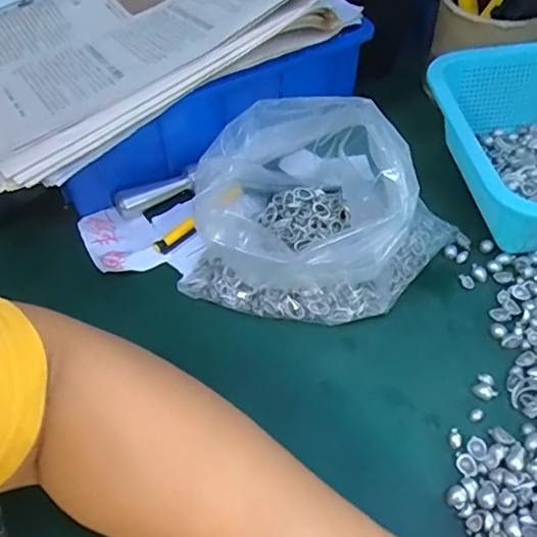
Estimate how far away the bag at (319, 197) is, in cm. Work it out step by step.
Opposite edges: (196, 228), (458, 229)
Physical span ≈ 17.8 cm
Span in the image = √((458 − 196)² + (229 − 228)²) = 262 px
Focal length ≈ 570 px
Depth = focal length × physical span ÷ span in the image = 570 × 17.8 ÷ 262 = 38.7 cm
